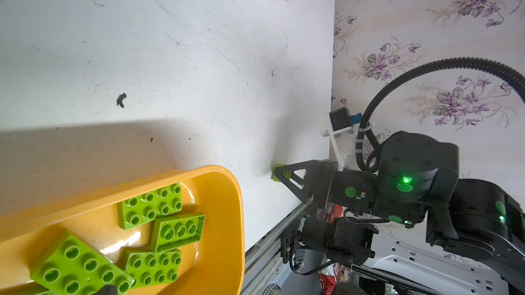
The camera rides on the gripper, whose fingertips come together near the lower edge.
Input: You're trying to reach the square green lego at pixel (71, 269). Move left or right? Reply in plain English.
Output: Left.
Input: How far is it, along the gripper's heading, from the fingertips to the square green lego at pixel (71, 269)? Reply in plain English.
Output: I'd say 4.9 cm.
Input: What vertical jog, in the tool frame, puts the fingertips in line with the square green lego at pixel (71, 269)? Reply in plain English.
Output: Go 4.4 cm down.
